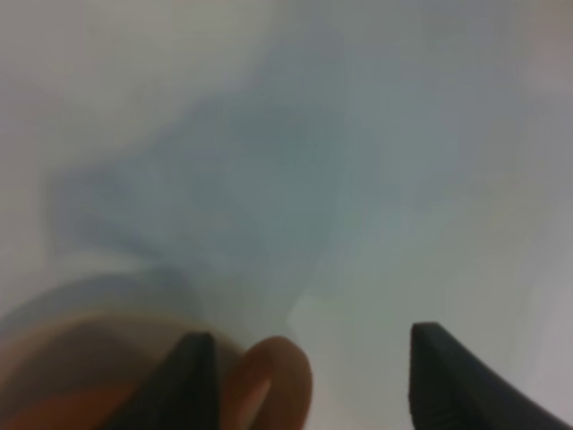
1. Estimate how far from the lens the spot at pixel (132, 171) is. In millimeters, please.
173 millimeters
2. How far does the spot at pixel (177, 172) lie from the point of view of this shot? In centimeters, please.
17.5 centimeters
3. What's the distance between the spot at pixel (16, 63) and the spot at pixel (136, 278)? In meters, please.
0.074 meters
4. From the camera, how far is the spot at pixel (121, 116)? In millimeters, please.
172 millimeters
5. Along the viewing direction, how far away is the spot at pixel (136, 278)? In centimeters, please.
17.4 centimeters
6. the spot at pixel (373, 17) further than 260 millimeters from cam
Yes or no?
No
